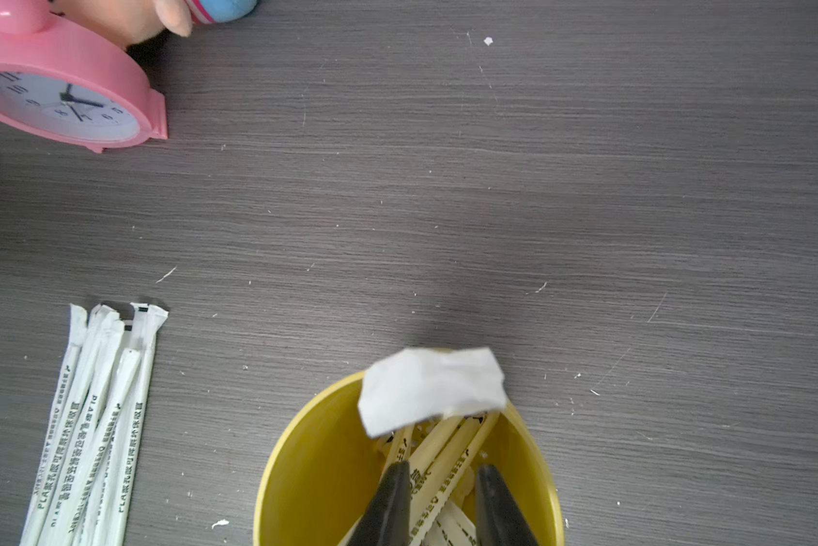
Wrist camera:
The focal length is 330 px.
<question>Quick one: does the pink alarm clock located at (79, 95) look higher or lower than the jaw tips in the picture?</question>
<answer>In the picture, the pink alarm clock located at (79, 95) appears higher than the jaw tips.</answer>
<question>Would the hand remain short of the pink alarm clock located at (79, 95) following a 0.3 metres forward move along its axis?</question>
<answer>no</answer>
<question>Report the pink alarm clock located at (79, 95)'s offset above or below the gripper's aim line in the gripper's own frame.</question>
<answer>Shift 0.103 metres up.</answer>
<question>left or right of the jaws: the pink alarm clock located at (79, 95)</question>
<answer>From what I can see, left.</answer>
